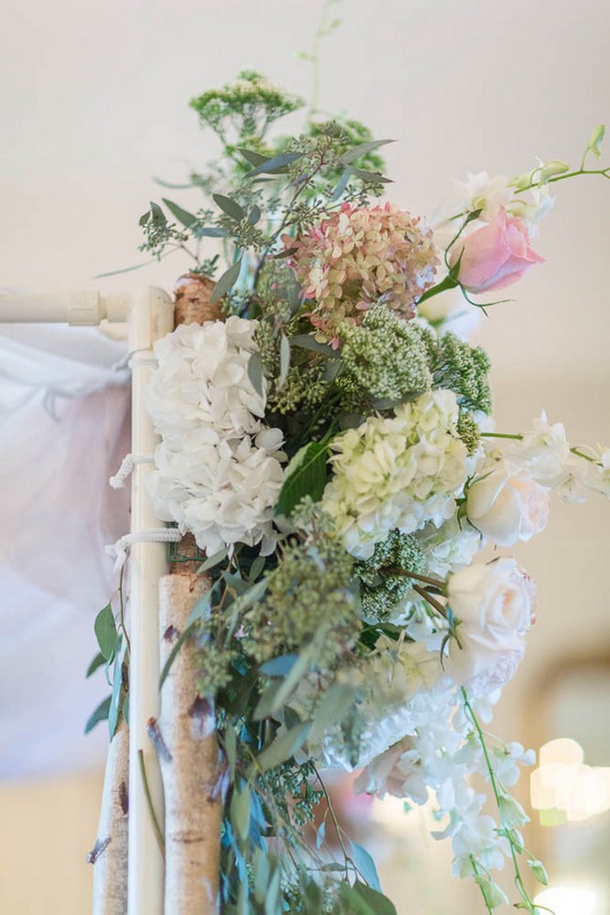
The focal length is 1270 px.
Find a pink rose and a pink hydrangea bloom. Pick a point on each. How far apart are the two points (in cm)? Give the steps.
Pink rose: pixel (495, 254), depth ≈ 96.6 cm
Pink hydrangea bloom: pixel (362, 266), depth ≈ 93.2 cm
Difference across the image ≈ 10.3 cm
Depth difference = 96.6 - 93.2 = 3.4 cm
Total distance = √(difference across the image² + depth difference²) = √(10.3² + 3.4²) = 10.8 cm
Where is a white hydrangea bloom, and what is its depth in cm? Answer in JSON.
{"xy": [214, 438], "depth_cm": 91.5}
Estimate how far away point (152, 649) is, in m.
0.924
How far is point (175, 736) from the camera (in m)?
0.885
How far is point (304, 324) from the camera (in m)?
0.979
